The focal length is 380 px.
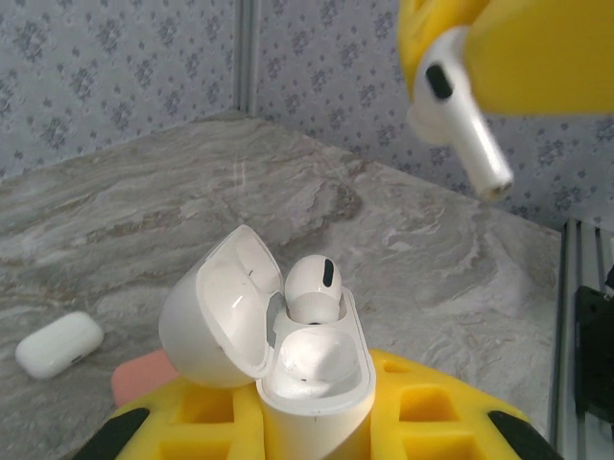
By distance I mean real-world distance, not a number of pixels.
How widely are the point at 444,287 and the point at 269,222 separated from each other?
0.244 metres

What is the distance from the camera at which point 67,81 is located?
563mm

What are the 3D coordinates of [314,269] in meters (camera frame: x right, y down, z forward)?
(0.001, 0.010, 0.095)

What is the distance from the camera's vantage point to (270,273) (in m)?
0.101

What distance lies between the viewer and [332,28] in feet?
2.418

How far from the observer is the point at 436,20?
76 mm

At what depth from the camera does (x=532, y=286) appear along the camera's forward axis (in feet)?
1.613

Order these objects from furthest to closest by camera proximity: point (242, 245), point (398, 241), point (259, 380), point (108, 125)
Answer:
point (108, 125)
point (398, 241)
point (242, 245)
point (259, 380)

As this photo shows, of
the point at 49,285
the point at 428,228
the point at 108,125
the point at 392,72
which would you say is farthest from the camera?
the point at 392,72

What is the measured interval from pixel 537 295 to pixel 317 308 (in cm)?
48.8

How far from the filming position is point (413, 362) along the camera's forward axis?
7.9 cm

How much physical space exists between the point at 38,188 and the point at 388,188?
0.528m

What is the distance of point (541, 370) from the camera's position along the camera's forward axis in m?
0.381

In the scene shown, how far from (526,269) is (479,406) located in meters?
0.529

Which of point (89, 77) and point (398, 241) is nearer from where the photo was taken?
point (398, 241)

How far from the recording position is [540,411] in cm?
34.3

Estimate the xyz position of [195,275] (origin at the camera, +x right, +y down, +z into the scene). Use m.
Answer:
(-0.019, 0.007, 0.061)

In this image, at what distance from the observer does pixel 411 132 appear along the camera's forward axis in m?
0.747

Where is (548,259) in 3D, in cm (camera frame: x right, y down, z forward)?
(34.7, 4.2, 54.8)

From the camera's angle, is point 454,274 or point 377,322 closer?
point 377,322

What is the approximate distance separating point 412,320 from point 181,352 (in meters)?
0.385

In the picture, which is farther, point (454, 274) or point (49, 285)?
point (454, 274)
